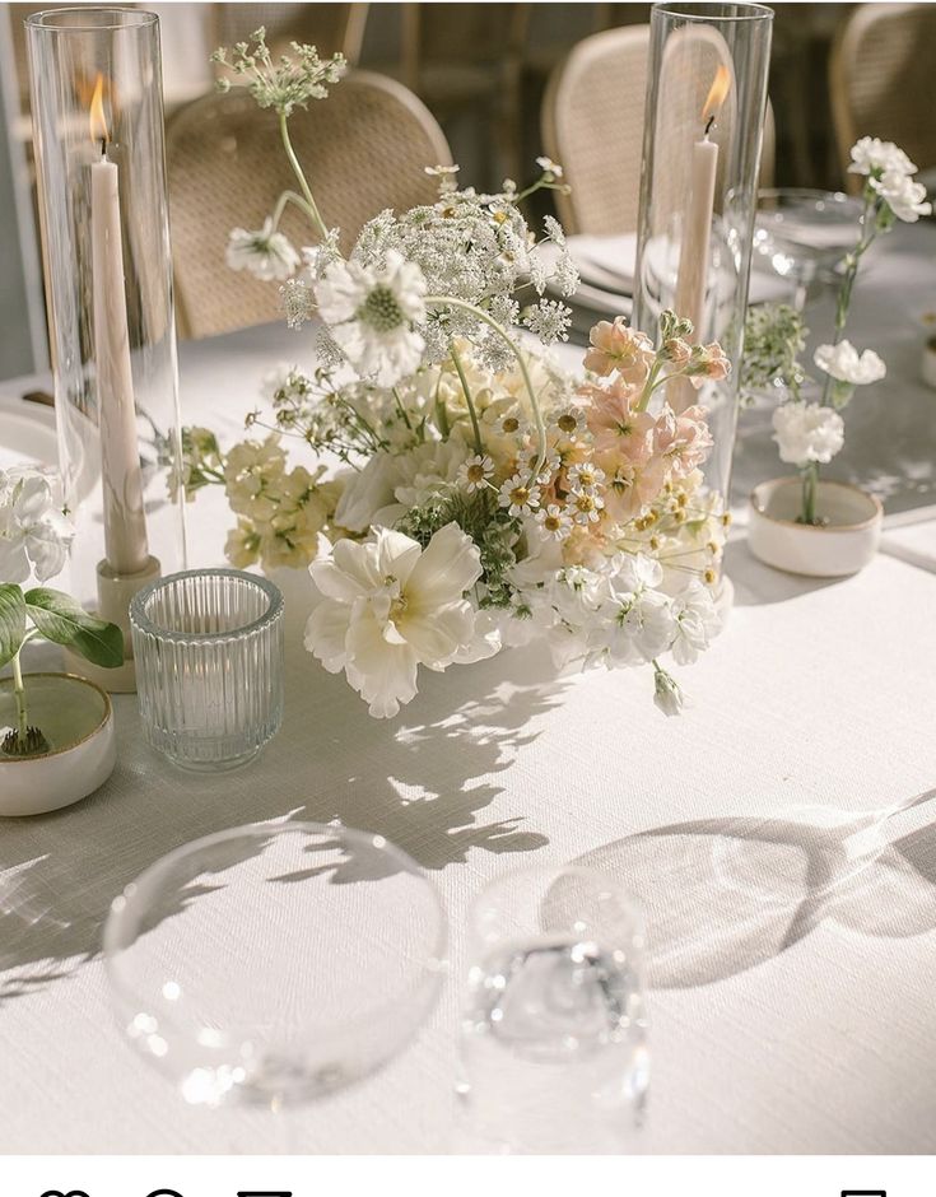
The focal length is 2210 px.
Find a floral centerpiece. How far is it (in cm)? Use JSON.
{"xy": [465, 443], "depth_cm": 104.1}
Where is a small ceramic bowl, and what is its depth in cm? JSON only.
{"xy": [814, 541], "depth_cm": 119.7}
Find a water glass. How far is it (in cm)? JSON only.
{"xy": [555, 1014], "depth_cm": 80.1}
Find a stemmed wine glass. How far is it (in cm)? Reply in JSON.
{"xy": [275, 960], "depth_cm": 87.4}
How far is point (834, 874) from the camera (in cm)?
96.5
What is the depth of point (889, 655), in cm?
113.1
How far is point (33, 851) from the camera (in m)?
0.961
